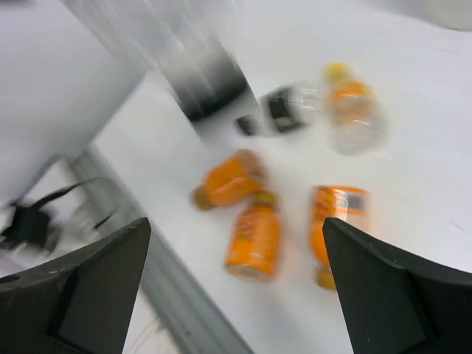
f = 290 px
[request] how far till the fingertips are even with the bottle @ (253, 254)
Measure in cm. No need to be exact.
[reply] 8 centimetres
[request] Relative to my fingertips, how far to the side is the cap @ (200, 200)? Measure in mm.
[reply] left 56 millimetres
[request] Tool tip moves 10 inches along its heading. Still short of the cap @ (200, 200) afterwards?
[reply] no
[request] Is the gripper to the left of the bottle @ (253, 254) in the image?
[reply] yes
